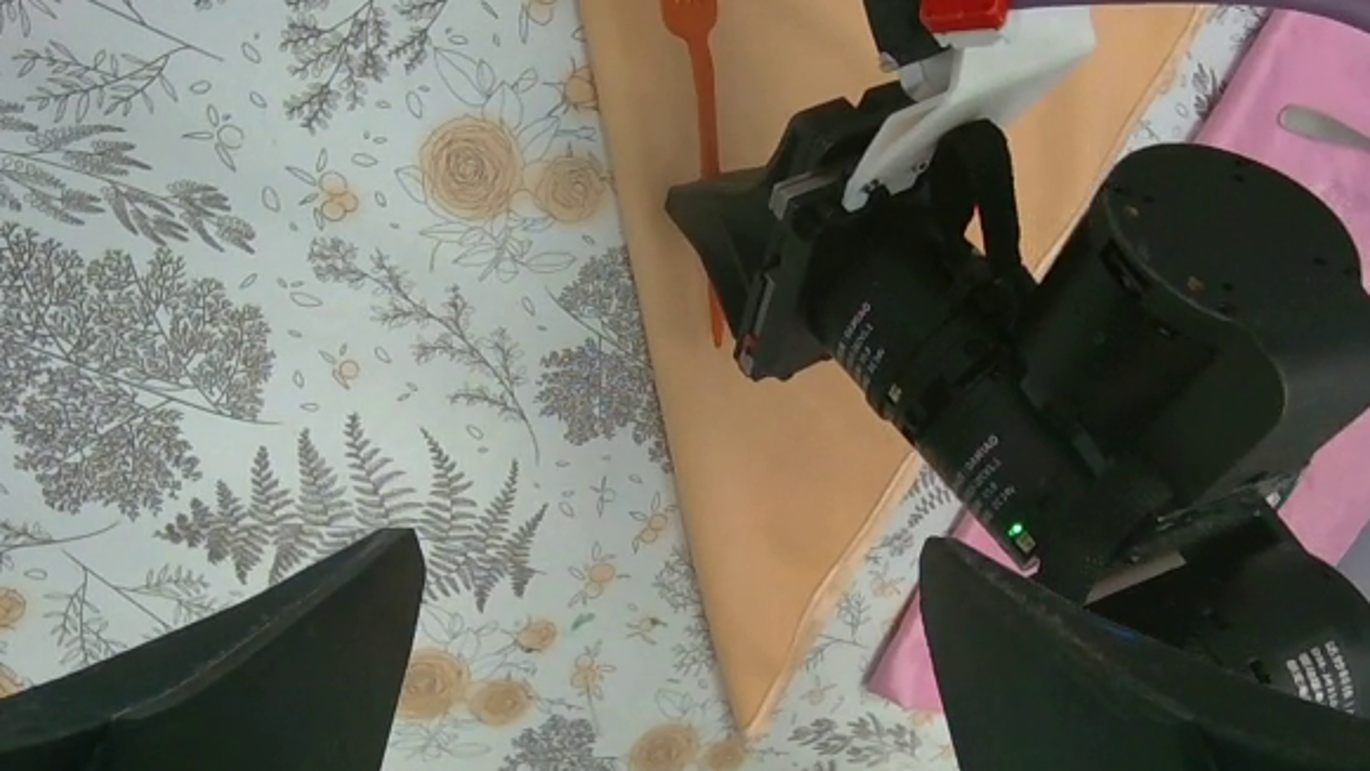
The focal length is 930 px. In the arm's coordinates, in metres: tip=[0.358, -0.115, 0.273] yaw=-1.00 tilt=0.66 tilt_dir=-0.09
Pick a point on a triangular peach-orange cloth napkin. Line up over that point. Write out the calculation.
Triangular peach-orange cloth napkin: at (791, 470)
Spot straight below the gripper: (398, 274)
Offset right in the image ≈ 0.183 m
Offset up in the image ≈ -0.113 m
Image right, in the arm's axes = (cos(yaw), sin(yaw)) = (cos(-1.00), sin(-1.00)) = (0.540, -0.841)
Image up, in the arm's axes = (-sin(yaw), cos(yaw)) = (0.841, 0.540)
Move = offset right × image right + offset up × image up = 0.183 × (0.540, -0.841) + (-0.113) × (0.841, 0.540) = (0.004, -0.215) m
Target = tip + move = (0.358, -0.115) + (0.004, -0.215) = (0.362, -0.330) m
Distance to move = √(0.004² + (-0.215)²) = 0.215 m
Lined up already (within 0.02 m)? 0.215 ≥ 0.02, so no
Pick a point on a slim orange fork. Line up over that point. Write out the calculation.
Slim orange fork: at (689, 8)
Spot straight below the gripper: (398, 274)
Offset right in the image ≈ 0.113 m
Offset up in the image ≈ 0.098 m
Image right, in the arm's axes = (cos(yaw), sin(yaw)) = (cos(-1.00), sin(-1.00)) = (0.540, -0.841)
Image up, in the arm's axes = (-sin(yaw), cos(yaw)) = (0.841, 0.540)
Move = offset right × image right + offset up × image up = 0.113 × (0.540, -0.841) + 0.098 × (0.841, 0.540) = (0.143, -0.042) m
Target = tip + move = (0.358, -0.115) + (0.143, -0.042) = (0.501, -0.157) m
Distance to move = √(0.143² + (-0.042)²) = 0.149 m
Lined up already (within 0.02 m)? 0.149 ≥ 0.02, so no
